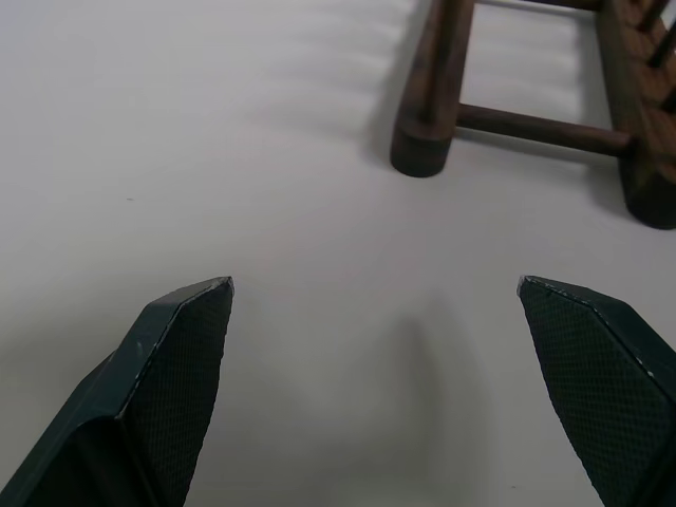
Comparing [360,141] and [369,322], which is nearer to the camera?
[369,322]

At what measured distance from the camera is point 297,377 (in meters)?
0.113

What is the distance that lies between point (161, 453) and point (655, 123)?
203 millimetres

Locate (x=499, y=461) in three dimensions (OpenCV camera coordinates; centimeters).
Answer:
(4.0, 5.1, 10.2)

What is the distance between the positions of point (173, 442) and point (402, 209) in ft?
0.363

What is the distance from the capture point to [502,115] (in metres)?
0.173

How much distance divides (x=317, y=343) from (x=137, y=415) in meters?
0.065

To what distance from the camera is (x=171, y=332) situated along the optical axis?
0.070m

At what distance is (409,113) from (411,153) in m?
0.017

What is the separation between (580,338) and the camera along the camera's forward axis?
77 mm

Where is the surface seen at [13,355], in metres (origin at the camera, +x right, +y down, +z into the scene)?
(-0.090, 0.028, 0.114)

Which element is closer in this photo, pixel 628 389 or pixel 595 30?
pixel 628 389

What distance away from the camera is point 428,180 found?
0.535ft

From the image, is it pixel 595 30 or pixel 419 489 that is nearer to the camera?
pixel 419 489

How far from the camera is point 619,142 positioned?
0.169 meters

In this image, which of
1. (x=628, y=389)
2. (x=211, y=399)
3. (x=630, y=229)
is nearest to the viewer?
(x=628, y=389)

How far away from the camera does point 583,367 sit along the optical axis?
0.076 meters

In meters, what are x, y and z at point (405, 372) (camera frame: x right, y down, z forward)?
(0.019, 0.033, 0.117)

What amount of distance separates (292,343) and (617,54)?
222 millimetres

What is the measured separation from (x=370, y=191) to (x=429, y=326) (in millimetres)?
59

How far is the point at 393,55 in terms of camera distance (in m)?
0.218

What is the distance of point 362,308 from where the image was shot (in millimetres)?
128

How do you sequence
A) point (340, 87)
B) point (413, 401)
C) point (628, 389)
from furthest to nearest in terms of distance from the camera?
point (340, 87)
point (413, 401)
point (628, 389)
